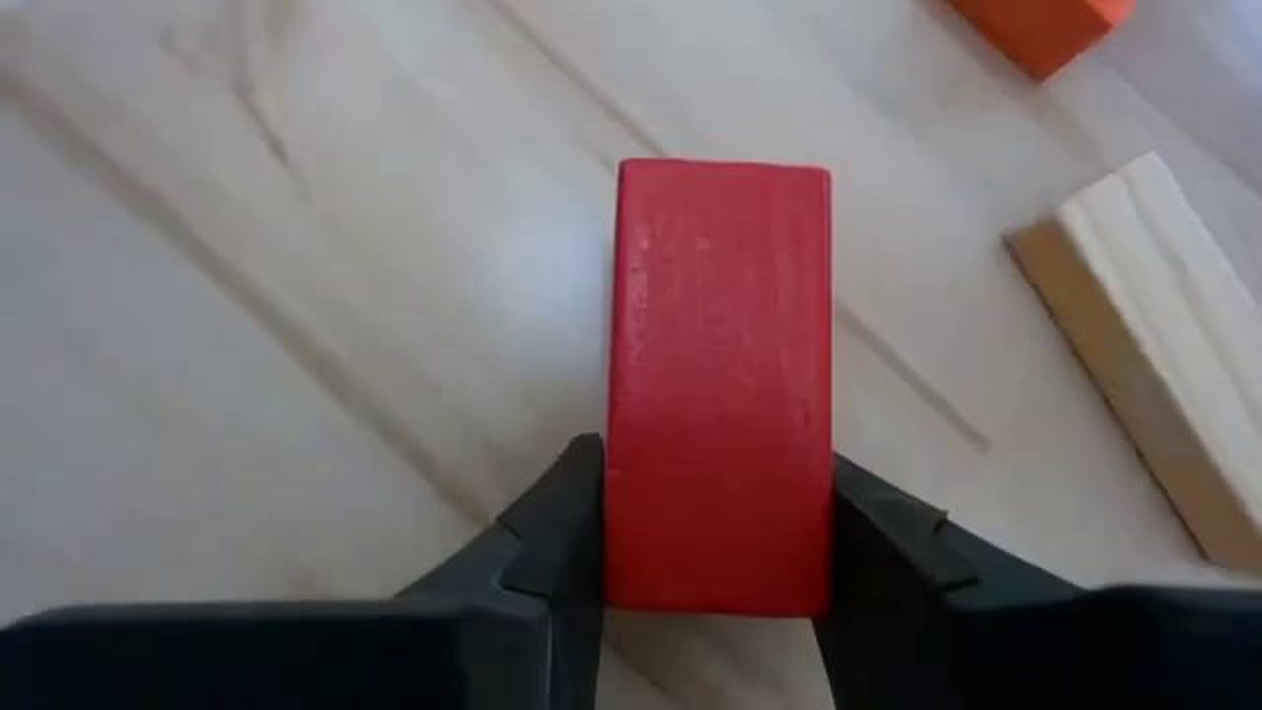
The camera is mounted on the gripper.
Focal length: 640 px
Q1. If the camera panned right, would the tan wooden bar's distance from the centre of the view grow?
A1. no

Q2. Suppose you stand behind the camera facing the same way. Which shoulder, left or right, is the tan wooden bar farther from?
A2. left

